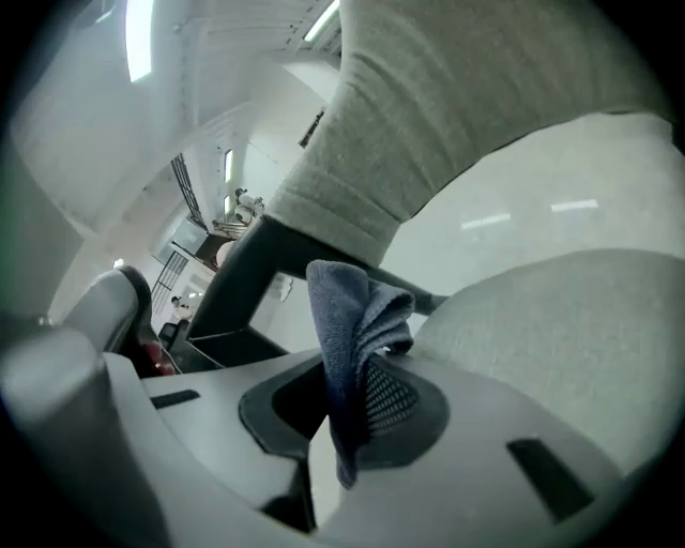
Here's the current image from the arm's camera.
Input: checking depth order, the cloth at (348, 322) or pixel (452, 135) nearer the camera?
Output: cloth at (348, 322)
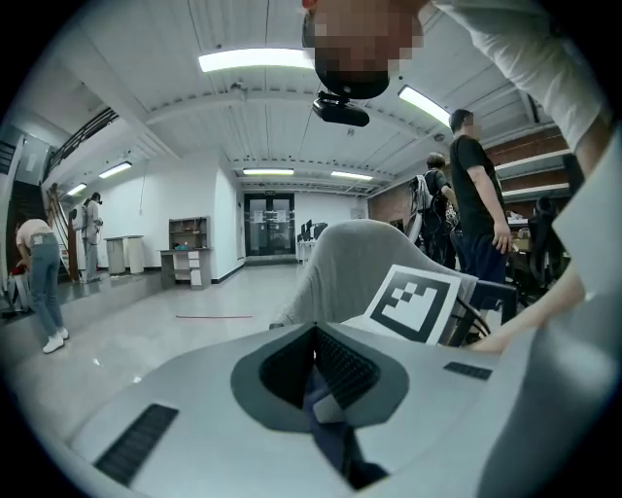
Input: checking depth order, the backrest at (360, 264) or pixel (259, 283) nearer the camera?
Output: backrest at (360, 264)
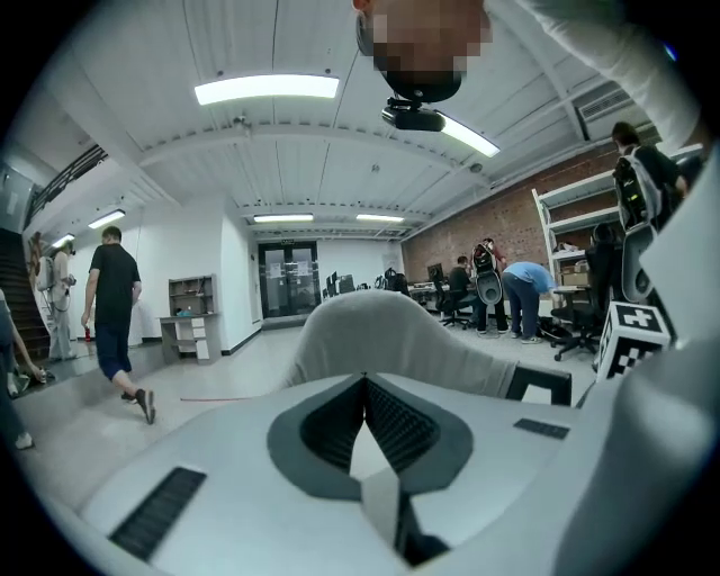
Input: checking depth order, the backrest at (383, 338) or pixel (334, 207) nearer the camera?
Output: backrest at (383, 338)
